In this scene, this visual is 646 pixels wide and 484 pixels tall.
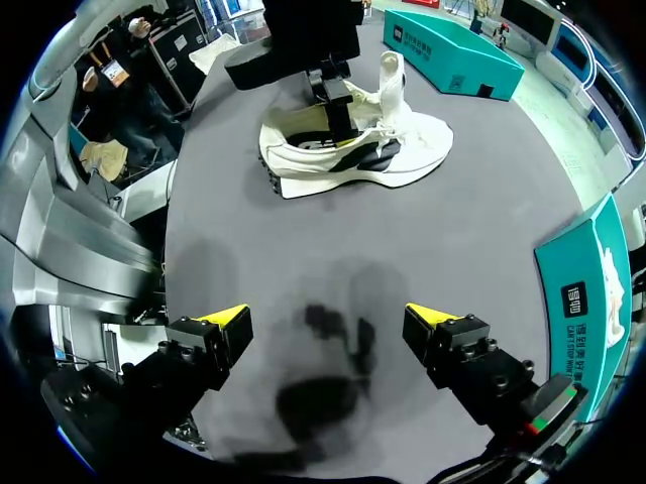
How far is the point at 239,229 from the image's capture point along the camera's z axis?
0.291m

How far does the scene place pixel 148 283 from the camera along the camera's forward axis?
48.3 cm

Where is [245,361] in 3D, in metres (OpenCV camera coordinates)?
(-0.106, 0.167, 0.225)

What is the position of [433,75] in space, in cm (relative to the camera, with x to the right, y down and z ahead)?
(25.9, -38.5, 37.2)

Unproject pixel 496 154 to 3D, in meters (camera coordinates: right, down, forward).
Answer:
(0.338, -0.155, 0.311)

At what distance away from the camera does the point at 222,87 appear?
1.479 feet

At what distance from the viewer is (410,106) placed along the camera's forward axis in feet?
1.188

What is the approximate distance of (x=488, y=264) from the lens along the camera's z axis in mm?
245

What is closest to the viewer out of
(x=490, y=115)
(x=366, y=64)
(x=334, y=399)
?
(x=334, y=399)

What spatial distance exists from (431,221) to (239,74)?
0.936 ft

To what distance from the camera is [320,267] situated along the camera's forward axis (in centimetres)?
26.4

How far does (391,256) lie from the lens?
0.262 meters

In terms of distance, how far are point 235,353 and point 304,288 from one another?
172 millimetres

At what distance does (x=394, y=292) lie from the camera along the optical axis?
24.6 cm

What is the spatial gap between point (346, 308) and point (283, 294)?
8.0 centimetres

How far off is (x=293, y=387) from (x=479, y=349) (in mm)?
236

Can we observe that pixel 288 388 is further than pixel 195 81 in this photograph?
No

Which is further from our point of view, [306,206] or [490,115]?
[490,115]

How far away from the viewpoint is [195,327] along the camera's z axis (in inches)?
2.67

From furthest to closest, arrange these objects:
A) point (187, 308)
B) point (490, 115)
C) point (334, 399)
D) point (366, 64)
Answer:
point (366, 64) → point (490, 115) → point (187, 308) → point (334, 399)

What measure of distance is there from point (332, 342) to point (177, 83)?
1997mm

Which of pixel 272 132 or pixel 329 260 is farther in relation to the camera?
pixel 329 260

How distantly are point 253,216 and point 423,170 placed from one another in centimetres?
25.5
